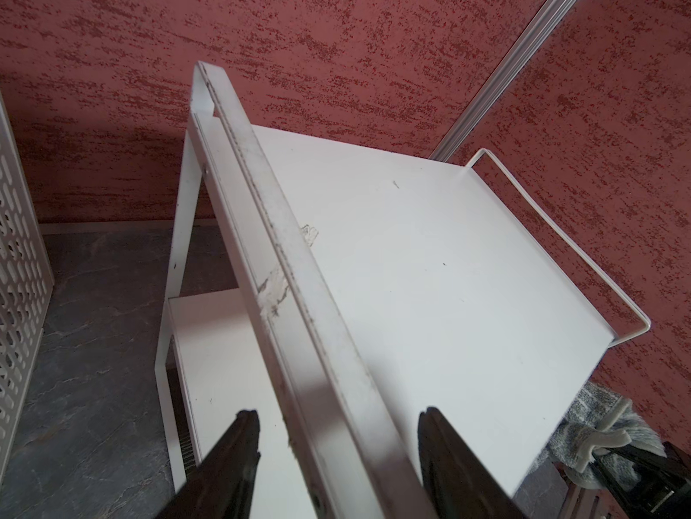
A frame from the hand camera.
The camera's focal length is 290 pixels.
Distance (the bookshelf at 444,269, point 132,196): 0.504 meters
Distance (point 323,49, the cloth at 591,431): 0.549 meters
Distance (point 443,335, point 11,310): 0.362 meters
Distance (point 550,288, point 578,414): 0.169 meters
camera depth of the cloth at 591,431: 0.302 meters
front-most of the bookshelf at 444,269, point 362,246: point 362,246
